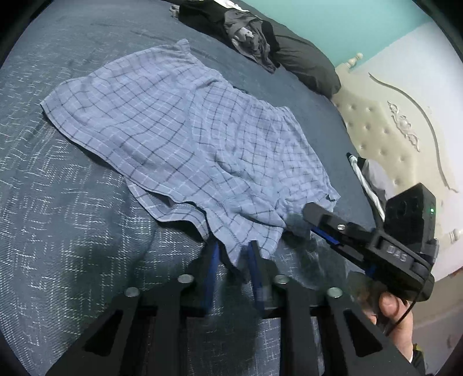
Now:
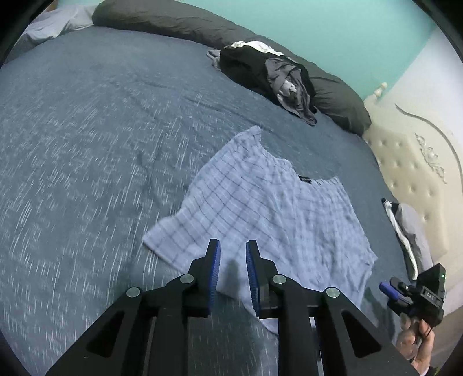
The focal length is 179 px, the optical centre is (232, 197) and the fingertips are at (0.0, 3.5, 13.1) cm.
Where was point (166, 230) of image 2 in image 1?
[60, 100]
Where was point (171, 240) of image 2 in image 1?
[62, 107]
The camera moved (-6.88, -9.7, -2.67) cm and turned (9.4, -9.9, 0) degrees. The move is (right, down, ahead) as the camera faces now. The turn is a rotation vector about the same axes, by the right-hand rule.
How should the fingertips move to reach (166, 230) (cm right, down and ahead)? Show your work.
In image 1: (60, 100)
Lens distortion: too large to triangulate
Depth ~ 15.3 cm
Right of the camera ~ -6.0 cm
Down from the camera ~ 3.0 cm
From the fingertips = (right, down, depth) - fingertips = (-6.0, 3.0, 15.3) - (0.0, 3.5, 13.1) = (-6.0, -0.5, 2.2) cm
Between the fingers? no
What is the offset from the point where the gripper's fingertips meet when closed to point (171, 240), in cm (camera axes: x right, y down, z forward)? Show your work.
In image 1: (62, 107)
Lens distortion: too large to triangulate
Depth ~ 15.2 cm
Right of the camera ~ -5.5 cm
Down from the camera ~ 3.9 cm
From the fingertips = (right, down, depth) - fingertips = (-5.5, 3.9, 15.2) - (0.0, 3.5, 13.1) = (-5.5, 0.4, 2.1) cm
Between the fingers? no
